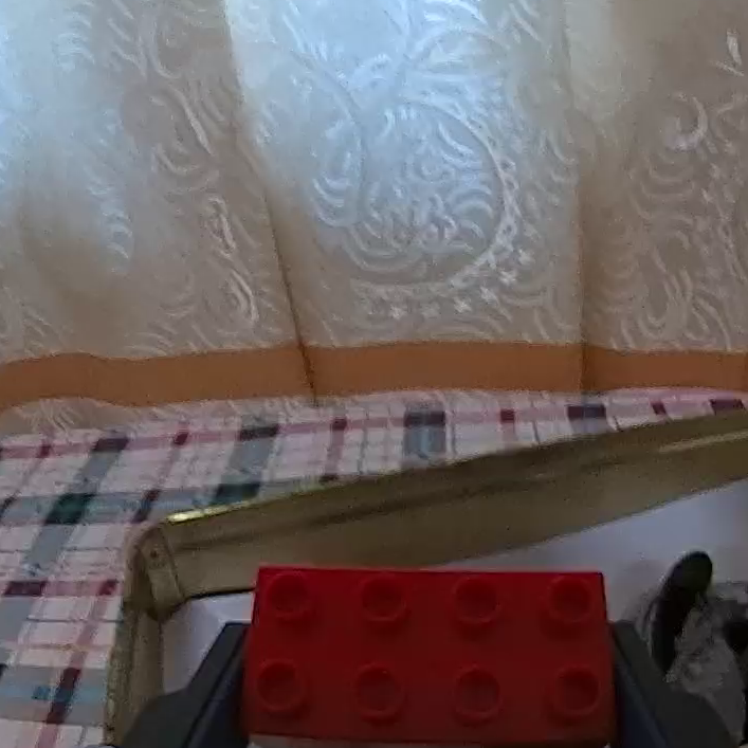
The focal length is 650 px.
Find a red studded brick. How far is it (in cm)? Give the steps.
Location: (431, 658)
Opposite edges: (244, 659), (612, 665)
Apparent span = √((612 - 244)² + (665 - 659)²) = 368 px
Actual span ≈ 6.0 cm
Distance from the camera = focal length × actual span / apparent span = 650 × 6.0 / 368 = 10.6 cm
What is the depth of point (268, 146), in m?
0.27
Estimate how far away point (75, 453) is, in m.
0.32
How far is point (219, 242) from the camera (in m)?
0.29
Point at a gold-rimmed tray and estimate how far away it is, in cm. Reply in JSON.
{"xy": [499, 478], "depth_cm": 21.8}
